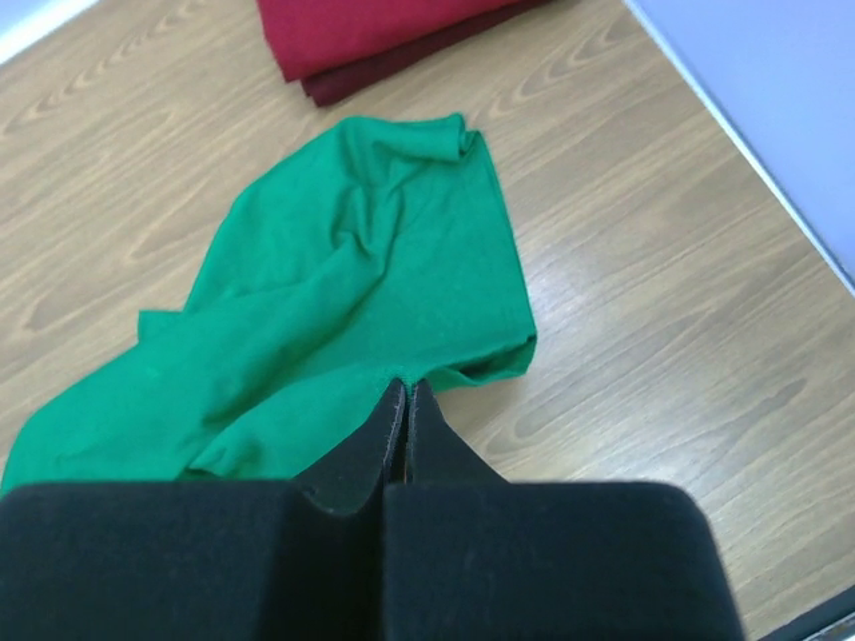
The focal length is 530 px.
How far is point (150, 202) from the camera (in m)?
0.433
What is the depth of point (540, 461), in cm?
36.7
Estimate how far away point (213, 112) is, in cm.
43.8
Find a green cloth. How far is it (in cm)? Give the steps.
Location: (361, 267)
Endpoints: (21, 430), (506, 214)
Apparent size = √((506 - 21)² + (430 - 214)²) = 531 px
Real size ≈ 40.6 cm
Distance from the camera = focal length × real size / apparent size = 530 × 40.6 / 531 = 40.5 cm
